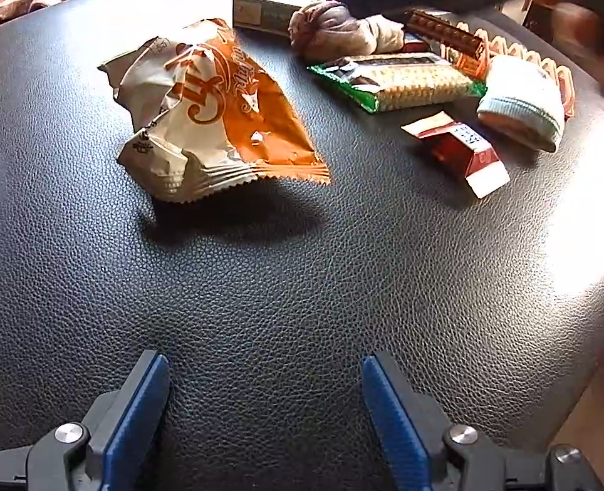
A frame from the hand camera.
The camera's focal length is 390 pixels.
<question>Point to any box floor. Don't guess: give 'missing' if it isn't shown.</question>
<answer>missing</answer>
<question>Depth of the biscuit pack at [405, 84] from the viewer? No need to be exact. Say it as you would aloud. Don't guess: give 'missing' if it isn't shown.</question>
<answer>Twenty-two centimetres</answer>
